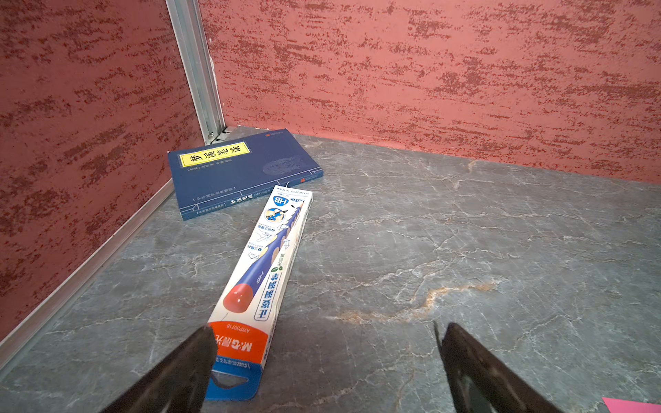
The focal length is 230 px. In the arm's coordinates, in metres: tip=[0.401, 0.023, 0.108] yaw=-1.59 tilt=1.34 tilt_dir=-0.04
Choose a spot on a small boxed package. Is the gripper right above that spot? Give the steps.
Small boxed package: pixel (242, 321)
Spot straight below the gripper: (316, 400)
Gap right in the picture ≈ -0.058 m
Gap up in the picture ≈ 0.040 m
Picture right, in the arm's axes = (cos(yaw), sin(yaw)) = (cos(-1.59), sin(-1.59)) = (-0.019, -1.000)
Picture up, in the arm's axes = (-sin(yaw), cos(yaw)) = (1.000, -0.019)
Move = gap right × picture right + gap up × picture up = -0.058 × (-0.019, -1.000) + 0.040 × (1.000, -0.019) = (0.041, 0.057) m
New position = tip + move = (0.401, 0.023) + (0.041, 0.057) = (0.442, 0.080) m
Distance to move = √(0.041² + 0.057²) = 0.070 m
Lined up (within 0.02 m)? 0.070 ≥ 0.02, so no
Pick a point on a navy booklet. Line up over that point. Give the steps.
Navy booklet: pixel (223, 174)
Spot straight below the gripper: (316, 400)
Gap right in the picture ≈ -0.132 m
Gap up in the picture ≈ 0.221 m
Picture right, in the arm's axes = (cos(yaw), sin(yaw)) = (cos(-1.59), sin(-1.59)) = (-0.019, -1.000)
Picture up, in the arm's axes = (-sin(yaw), cos(yaw)) = (1.000, -0.019)
Move = gap right × picture right + gap up × picture up = -0.132 × (-0.019, -1.000) + 0.221 × (1.000, -0.019) = (0.224, 0.128) m
New position = tip + move = (0.401, 0.023) + (0.224, 0.128) = (0.625, 0.151) m
Distance to move = √(0.224² + 0.128²) = 0.258 m
Lined up before the move (within 0.02 m)? 0.258 ≥ 0.02, so no
